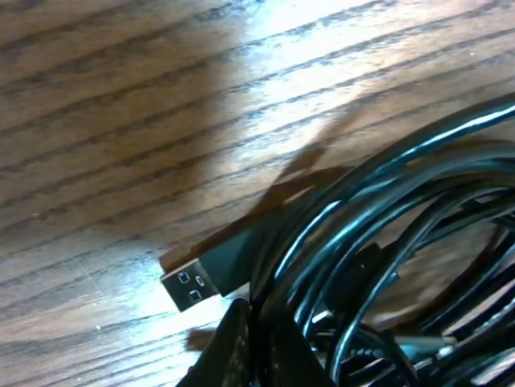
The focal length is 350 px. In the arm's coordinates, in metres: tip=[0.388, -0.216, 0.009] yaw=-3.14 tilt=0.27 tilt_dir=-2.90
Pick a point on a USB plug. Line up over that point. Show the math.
USB plug: pixel (197, 284)
Spot straight below the gripper: (248, 286)
Error right in the image ≈ -0.015 m
Error up in the image ≈ 0.003 m
Image right, in the arm's axes = (cos(yaw), sin(yaw)) = (cos(-3.14), sin(-3.14)) = (-1.000, -0.002)
Image up, in the arm's axes = (-sin(yaw), cos(yaw)) = (0.002, -1.000)
Move = error right × image right + error up × image up = -0.015 × (-1.000, -0.002) + 0.003 × (0.002, -1.000) = (0.015, -0.003) m
Target = tip + move = (0.388, -0.216) + (0.015, -0.003) = (0.403, -0.219) m
Distance to move = √(0.015² + (-0.003)²) = 0.015 m
Lined up before the move (within 0.02 m)? 0.015 < 0.02, so yes
